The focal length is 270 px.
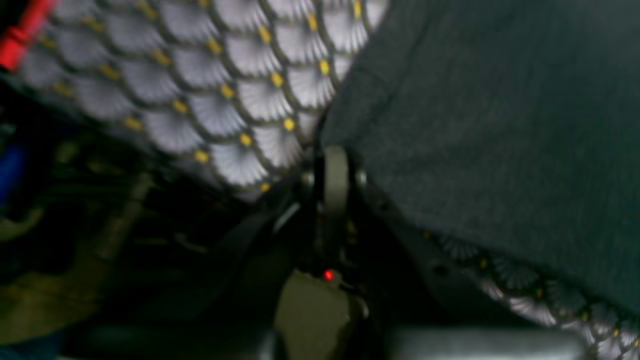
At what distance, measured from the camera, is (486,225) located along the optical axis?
0.521 feet

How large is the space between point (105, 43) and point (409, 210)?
19.2 centimetres

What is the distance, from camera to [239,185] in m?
0.15

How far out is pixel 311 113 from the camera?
6.22 inches

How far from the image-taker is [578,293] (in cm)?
16.7

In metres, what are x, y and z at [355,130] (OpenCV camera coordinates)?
(0.017, -0.028, 0.147)

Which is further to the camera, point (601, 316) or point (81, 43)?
point (601, 316)

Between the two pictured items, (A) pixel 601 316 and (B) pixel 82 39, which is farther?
(A) pixel 601 316

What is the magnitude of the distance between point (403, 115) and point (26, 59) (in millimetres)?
208

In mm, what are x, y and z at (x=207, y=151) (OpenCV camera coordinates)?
(-65, -17, 151)

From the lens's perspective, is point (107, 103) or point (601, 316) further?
point (601, 316)

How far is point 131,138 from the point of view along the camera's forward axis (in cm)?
14.7

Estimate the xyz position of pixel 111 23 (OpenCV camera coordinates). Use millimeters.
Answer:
(-118, -88, 148)

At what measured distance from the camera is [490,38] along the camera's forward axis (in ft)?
0.54

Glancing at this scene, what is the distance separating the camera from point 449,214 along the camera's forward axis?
0.16 meters

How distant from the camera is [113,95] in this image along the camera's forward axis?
0.482 ft

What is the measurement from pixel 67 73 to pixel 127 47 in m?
0.03

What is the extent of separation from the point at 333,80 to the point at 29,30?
168 mm

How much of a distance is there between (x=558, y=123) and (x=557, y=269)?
0.298 ft

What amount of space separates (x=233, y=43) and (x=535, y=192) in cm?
20.2

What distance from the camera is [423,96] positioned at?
0.16 meters
